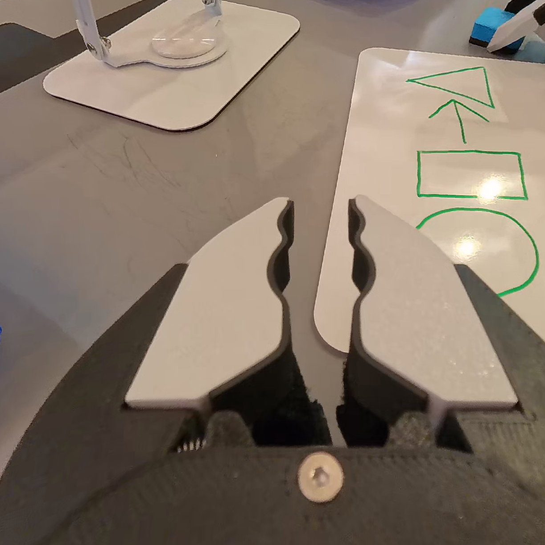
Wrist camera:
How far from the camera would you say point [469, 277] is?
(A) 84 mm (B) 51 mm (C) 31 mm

(A)

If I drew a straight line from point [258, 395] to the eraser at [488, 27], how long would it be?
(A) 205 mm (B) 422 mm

(B)

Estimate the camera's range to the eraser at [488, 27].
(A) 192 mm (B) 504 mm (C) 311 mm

(C)

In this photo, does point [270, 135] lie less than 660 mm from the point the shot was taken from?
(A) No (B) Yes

(B)

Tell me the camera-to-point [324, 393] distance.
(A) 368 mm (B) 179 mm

(B)

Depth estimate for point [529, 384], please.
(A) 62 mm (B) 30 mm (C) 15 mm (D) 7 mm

(A)

